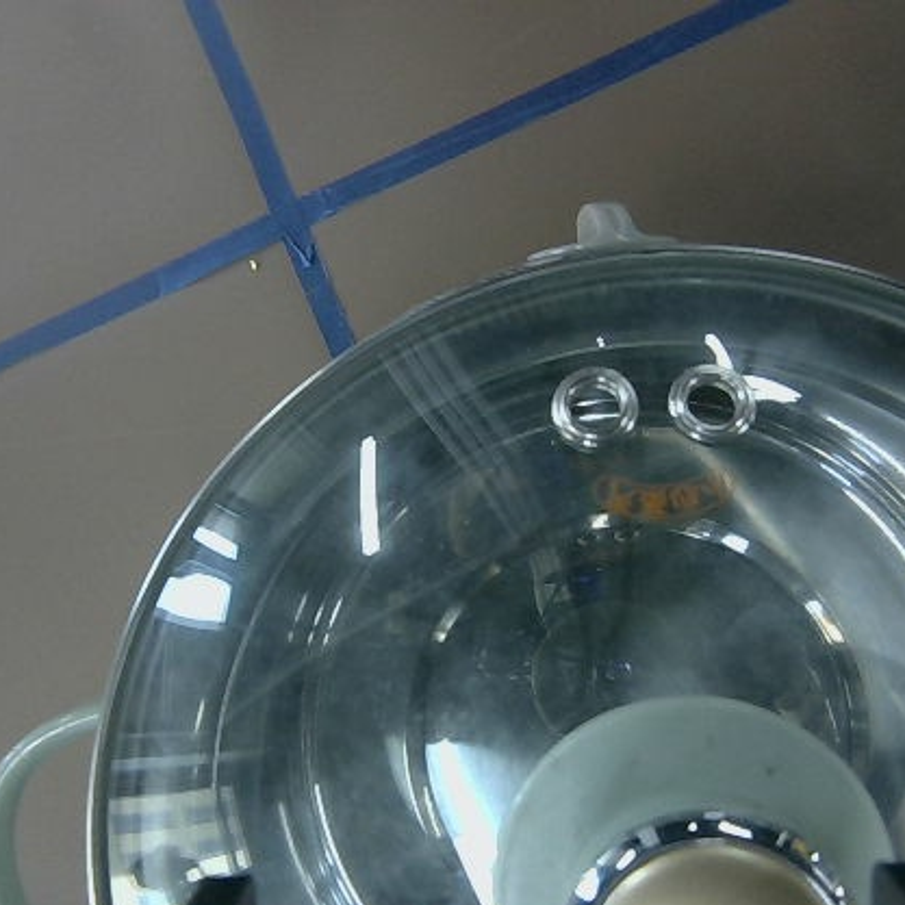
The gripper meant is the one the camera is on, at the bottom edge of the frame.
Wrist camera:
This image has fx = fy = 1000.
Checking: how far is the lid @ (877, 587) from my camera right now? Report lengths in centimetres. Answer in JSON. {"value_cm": 26.1}
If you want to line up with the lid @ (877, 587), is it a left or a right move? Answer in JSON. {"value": "right"}
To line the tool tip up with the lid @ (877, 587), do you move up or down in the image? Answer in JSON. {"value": "up"}
